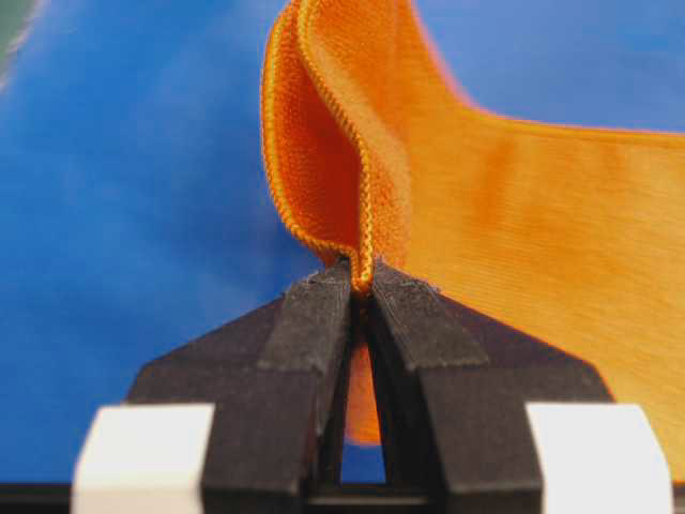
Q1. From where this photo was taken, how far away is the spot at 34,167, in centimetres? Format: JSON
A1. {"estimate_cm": 32.5}

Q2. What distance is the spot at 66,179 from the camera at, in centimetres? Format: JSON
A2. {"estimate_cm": 31.9}

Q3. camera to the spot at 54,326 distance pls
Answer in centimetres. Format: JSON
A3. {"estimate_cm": 29.1}

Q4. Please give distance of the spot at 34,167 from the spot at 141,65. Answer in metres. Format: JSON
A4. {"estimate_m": 0.072}

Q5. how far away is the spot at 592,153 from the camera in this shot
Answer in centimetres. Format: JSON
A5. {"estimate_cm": 28.0}

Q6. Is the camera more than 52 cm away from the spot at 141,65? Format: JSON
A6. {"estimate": false}

